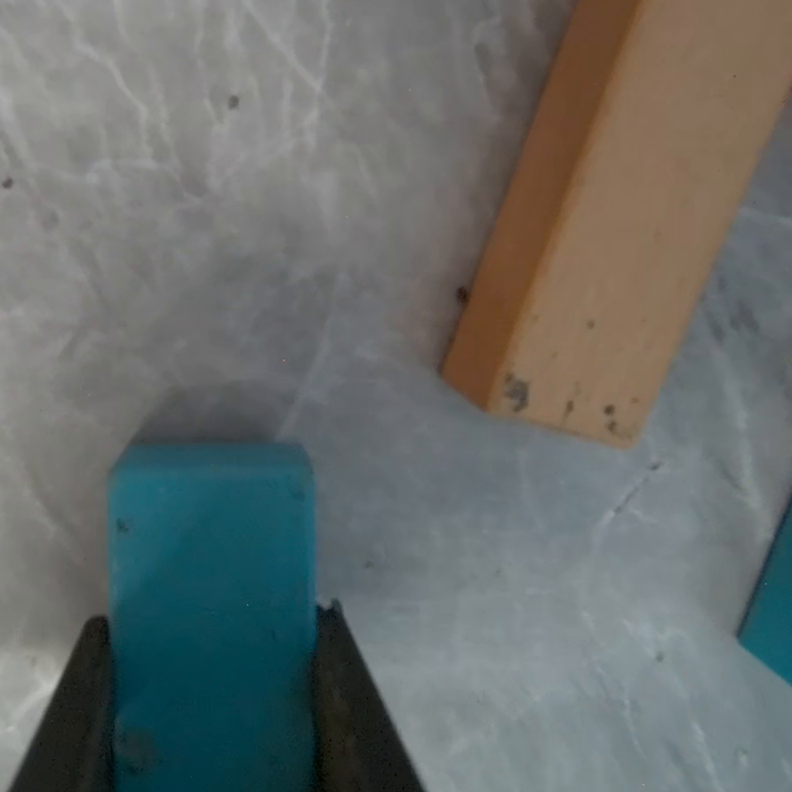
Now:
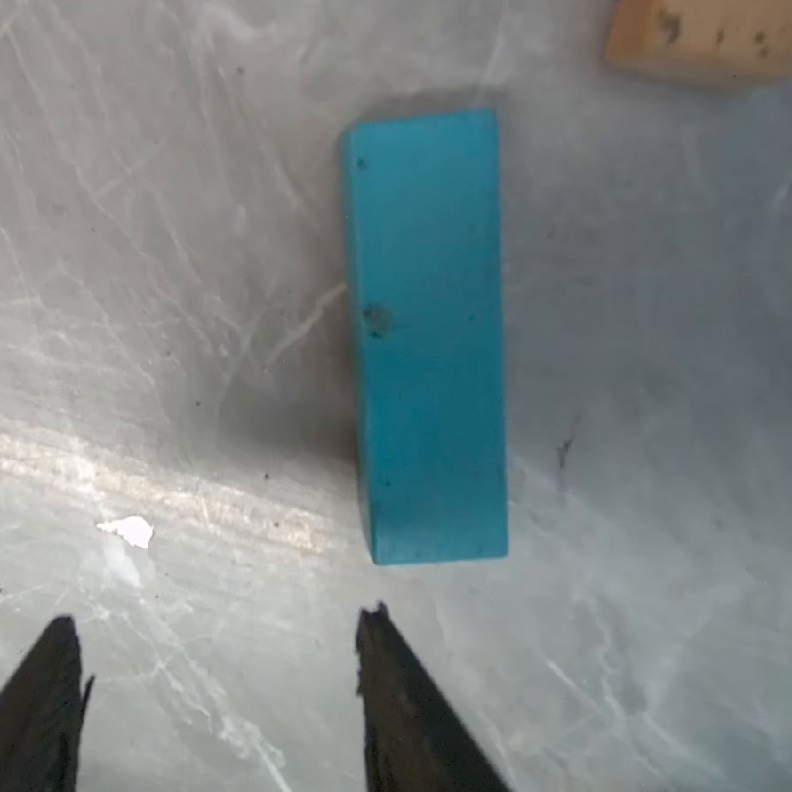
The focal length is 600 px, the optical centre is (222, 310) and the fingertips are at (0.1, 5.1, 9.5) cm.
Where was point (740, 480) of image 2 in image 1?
[537, 786]
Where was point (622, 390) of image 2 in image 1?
[432, 715]
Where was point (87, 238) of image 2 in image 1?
out of view
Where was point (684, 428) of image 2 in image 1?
[490, 746]
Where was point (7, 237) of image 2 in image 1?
out of view
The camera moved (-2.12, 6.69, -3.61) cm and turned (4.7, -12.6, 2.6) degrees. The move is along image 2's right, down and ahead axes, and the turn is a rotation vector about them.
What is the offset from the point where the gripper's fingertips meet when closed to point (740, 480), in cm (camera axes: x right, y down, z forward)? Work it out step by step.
Match in image 1: (537, 786)
Lens distortion: small
Without the rotation = (537, 786) rotated by (-4.7, 12.6, -2.6) degrees = (799, 946)
Shift in y = 946 - 480 = 466 px
Pixels from centre = 946 - 310 = 636 px
Depth = (focal length * move down - pixels from centre * move ahead) / shift = (600 * 6.69 - 636 * (-3.61)) / 466 = (4014 - (-2295.96)) / 466 = 6309.96 / 466 = 13.5 cm
Right of the camera ~ 11.7 cm
Down from the camera ~ 3.6 cm
From the fingertips = (right, down, depth) - fingertips = (11.7, 3.6, 13.5) - (0.1, 5.1, 9.5) = (11.6, -1.5, 4.0) cm
If I closed now, would that point be between the fingertips? no
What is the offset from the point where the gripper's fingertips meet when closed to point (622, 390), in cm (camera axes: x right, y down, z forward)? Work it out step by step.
Match in image 1: (432, 715)
Lens distortion: small
Without the rotation = (432, 715) rotated by (-4.7, 12.6, -2.6) degrees = (641, 832)
Shift in y = 832 - 390 = 442 px
Pixels from centre = 832 - 310 = 522 px
Depth = (focal length * move down - pixels from centre * move ahead) / shift = (600 * 6.69 - 522 * (-3.61)) / 442 = (4014 - (-1884.42)) / 442 = 5898.42 / 442 = 13.3 cm
Right of the camera = (x - centre x) * depth / focal length = (622 - 222) * 13.3 / 600 = 8.9 cm
Down from the camera = (y - centre y) * depth / focal length = (390 - 310) * 13.3 / 600 = 1.8 cm
From the fingertips = (right, down, depth) - fingertips = (8.9, 1.8, 13.3) - (0.1, 5.1, 9.5) = (8.8, -3.3, 3.8) cm
If I closed now, would that point be between the fingertips? no
